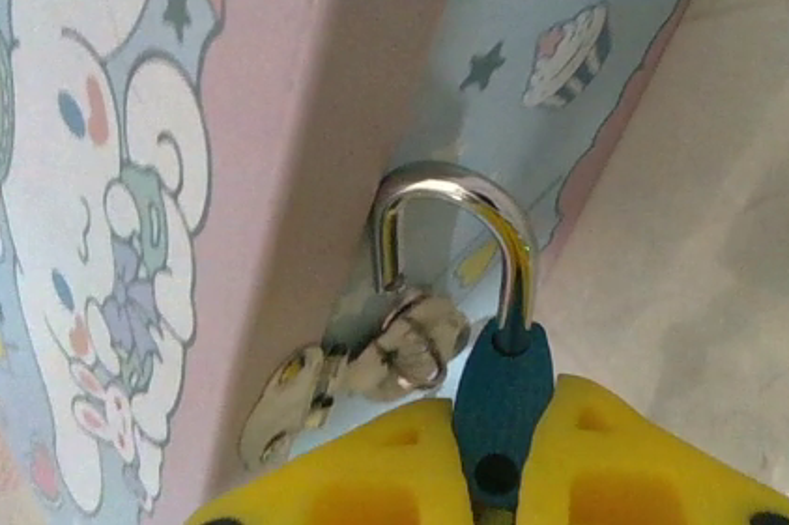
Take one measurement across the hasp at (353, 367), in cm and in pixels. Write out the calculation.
Physical size ~ 3.5 cm
Edge pixels: (250, 415), (466, 316)
Size in the image = sqrt((466 - 250)**2 + (415 - 316)**2) = 238 px
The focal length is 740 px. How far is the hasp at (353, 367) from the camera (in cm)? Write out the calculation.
Depth = focal length * physical size / size in the image = 740 * 3.5 / 238 = 10.9 cm
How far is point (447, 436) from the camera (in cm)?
7.9
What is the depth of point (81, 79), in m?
0.10
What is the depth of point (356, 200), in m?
0.08
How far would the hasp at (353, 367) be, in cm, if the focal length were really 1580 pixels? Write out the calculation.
Depth = focal length * physical size / size in the image = 1580 * 3.5 / 238 = 23.2 cm
